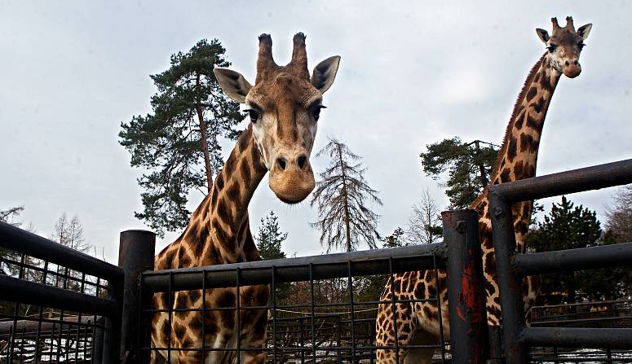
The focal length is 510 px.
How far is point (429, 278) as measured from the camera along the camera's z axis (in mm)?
6112

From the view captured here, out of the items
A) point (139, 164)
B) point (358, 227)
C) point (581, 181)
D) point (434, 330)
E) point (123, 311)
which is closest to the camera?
point (581, 181)

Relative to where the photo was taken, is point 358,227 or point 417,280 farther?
point 358,227

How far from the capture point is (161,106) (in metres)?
20.3

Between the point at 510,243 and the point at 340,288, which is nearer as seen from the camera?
the point at 510,243

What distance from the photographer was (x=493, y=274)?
183 inches

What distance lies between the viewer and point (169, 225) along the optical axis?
20078mm

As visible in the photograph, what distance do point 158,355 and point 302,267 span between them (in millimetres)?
2739

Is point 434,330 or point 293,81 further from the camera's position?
point 434,330

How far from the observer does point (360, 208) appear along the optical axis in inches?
1041

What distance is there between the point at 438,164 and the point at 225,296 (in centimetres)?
2522

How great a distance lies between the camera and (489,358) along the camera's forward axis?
151cm

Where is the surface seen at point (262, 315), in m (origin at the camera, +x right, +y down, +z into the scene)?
(-0.39, 0.98, 3.74)

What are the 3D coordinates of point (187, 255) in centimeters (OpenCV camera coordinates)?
(-106, 60, 421)

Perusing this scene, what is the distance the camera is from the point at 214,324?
3.54 metres

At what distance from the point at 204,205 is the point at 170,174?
661 inches

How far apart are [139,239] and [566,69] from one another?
5.53 meters

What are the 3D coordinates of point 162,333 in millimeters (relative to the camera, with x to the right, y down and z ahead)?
(-1165, 1152, 3890)

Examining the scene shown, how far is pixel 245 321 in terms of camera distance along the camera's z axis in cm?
365

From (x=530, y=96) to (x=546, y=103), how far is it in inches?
10.8

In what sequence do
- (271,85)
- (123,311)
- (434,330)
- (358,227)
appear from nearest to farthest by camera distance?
1. (123,311)
2. (271,85)
3. (434,330)
4. (358,227)

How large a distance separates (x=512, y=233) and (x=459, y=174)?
2538 cm

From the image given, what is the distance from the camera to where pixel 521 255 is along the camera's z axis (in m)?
1.53
